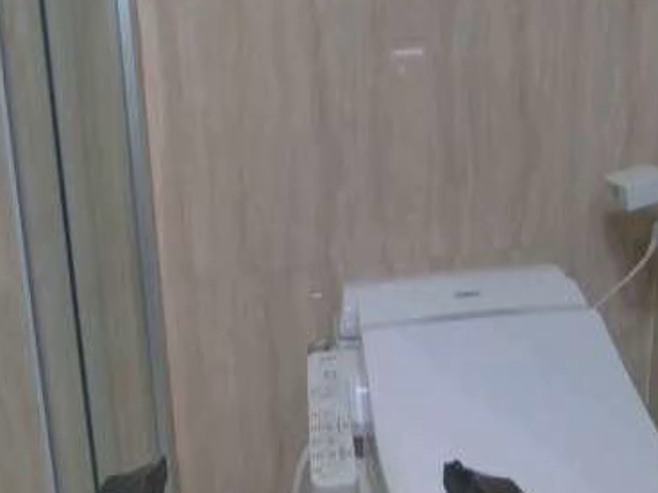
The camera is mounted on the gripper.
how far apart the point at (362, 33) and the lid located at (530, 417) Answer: ~65.4 cm
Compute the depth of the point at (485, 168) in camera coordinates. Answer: Depth: 124.3 cm.
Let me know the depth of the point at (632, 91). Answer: 125.1 cm.
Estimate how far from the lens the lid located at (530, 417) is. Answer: I'd say 81.6 cm.
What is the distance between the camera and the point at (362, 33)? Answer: Roughly 118.3 cm.
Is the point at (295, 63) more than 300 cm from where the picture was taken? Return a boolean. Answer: false
